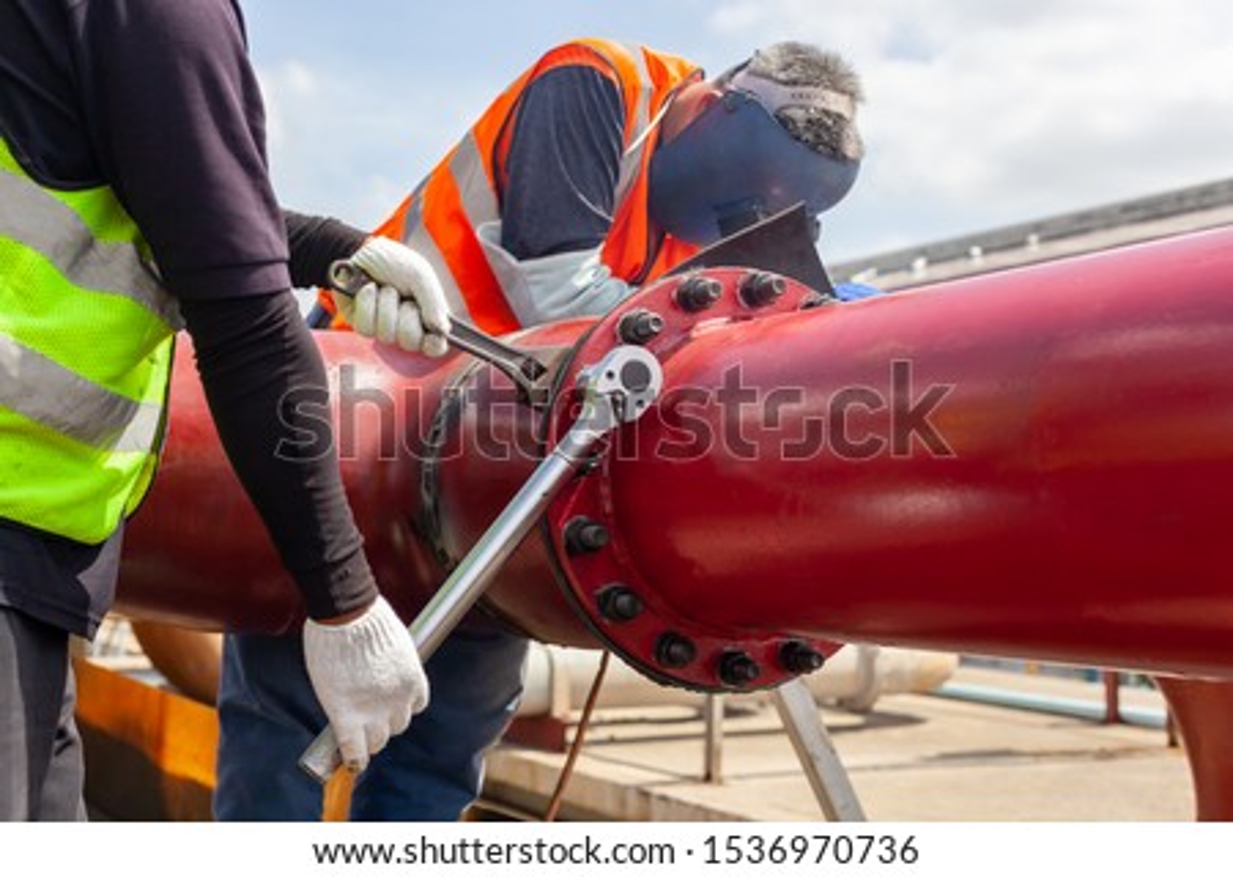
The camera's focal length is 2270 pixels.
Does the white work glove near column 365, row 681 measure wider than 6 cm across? yep
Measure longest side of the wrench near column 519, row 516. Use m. Estimated 0.539 m.
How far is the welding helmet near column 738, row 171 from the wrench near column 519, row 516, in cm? The distance is about 105.2 cm.
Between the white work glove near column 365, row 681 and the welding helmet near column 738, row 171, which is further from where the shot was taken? The welding helmet is the farther one.
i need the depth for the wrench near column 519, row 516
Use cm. 226.5 cm, roughly.
